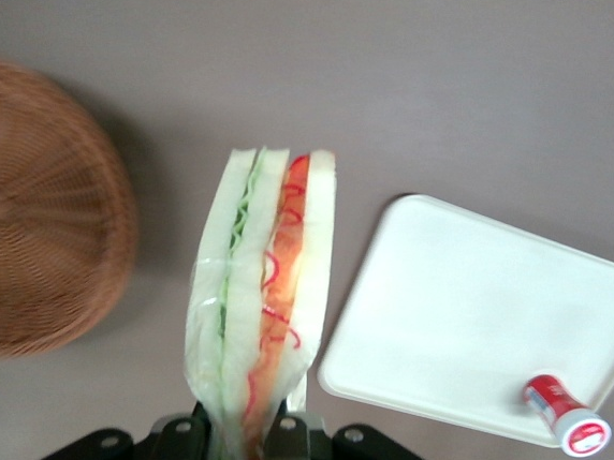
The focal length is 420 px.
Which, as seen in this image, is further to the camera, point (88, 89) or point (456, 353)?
point (456, 353)

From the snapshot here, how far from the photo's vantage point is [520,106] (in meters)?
0.43

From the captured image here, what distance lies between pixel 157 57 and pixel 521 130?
14.93 inches

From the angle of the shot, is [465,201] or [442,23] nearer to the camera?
[442,23]

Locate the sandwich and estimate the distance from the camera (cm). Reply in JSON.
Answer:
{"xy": [263, 309], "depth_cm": 13.1}

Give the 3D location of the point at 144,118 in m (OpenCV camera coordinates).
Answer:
(-0.162, -0.111, 0.412)

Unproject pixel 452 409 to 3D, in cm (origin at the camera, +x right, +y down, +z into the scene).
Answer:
(18.4, 22.7, 52.7)

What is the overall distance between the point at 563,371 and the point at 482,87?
14.41 inches

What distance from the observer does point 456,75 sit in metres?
0.42

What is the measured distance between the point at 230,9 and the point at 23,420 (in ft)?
1.72

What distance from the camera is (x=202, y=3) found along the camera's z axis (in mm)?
388

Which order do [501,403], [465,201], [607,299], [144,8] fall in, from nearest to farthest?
[144,8], [465,201], [607,299], [501,403]

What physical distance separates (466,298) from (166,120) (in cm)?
38.6

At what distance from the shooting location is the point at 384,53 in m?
0.41

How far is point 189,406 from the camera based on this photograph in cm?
50.5

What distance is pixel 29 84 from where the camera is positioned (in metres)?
0.36

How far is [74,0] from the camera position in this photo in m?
0.38

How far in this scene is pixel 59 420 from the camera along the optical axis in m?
0.50
